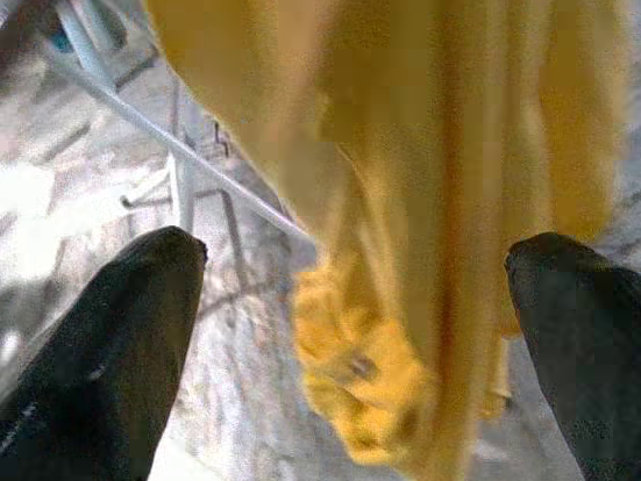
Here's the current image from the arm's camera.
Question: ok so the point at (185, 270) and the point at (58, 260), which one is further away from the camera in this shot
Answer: The point at (58, 260)

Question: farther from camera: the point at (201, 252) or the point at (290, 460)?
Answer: The point at (290, 460)

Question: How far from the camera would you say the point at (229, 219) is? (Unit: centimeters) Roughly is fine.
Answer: 117 cm

